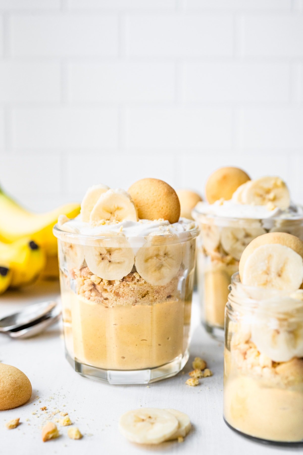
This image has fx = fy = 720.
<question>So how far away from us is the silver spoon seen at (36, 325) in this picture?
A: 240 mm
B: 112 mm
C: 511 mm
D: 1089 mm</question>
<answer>C</answer>
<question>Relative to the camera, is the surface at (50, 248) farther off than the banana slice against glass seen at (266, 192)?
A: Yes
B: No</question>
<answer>A</answer>
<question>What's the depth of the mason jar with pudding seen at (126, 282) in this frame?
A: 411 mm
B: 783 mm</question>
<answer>A</answer>
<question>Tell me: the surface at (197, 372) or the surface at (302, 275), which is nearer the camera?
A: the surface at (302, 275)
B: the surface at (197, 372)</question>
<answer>A</answer>
